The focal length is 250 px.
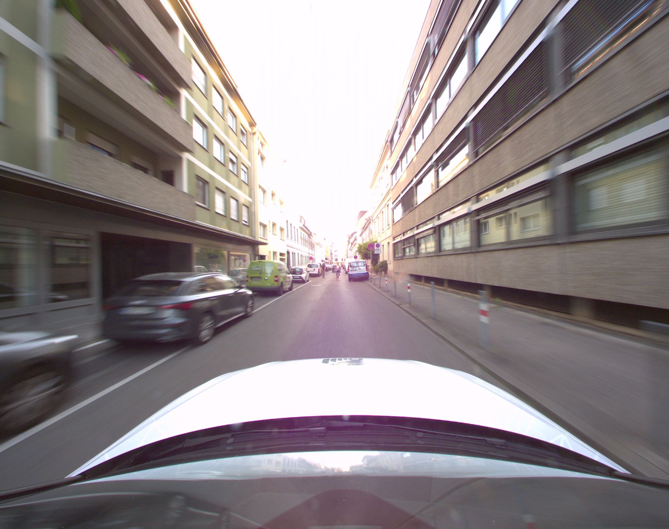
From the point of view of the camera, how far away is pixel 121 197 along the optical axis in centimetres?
729

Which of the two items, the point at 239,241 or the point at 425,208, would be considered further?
the point at 239,241

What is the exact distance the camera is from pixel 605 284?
4457 millimetres

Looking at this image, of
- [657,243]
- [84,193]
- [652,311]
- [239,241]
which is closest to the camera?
[657,243]

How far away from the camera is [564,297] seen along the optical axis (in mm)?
5680

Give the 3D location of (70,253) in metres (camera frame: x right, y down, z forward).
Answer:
(-7.64, -0.27, 7.12)

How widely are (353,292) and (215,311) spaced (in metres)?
8.31

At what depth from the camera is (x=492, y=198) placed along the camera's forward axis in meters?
7.46

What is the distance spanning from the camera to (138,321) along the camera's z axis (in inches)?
172

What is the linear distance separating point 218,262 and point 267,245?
50.0 feet

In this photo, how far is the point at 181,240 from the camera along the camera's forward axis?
35.0 ft

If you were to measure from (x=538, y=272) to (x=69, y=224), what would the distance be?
11.5m

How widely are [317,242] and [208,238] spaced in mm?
58081

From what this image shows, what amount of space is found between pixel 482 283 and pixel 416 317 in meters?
3.63

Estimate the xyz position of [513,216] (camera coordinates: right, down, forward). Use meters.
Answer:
(4.85, -1.28, 6.98)

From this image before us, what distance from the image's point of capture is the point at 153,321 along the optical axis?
4373mm

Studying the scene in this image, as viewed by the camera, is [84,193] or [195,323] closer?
[195,323]

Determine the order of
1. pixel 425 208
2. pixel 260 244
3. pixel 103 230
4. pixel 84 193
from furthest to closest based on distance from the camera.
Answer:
pixel 260 244
pixel 425 208
pixel 103 230
pixel 84 193

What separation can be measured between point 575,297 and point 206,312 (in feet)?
26.0

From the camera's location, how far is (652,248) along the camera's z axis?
3746 mm

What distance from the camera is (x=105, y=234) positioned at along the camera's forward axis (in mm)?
7941

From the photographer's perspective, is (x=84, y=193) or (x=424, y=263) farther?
(x=424, y=263)

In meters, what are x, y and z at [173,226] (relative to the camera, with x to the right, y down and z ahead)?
(-6.42, -1.41, 9.70)
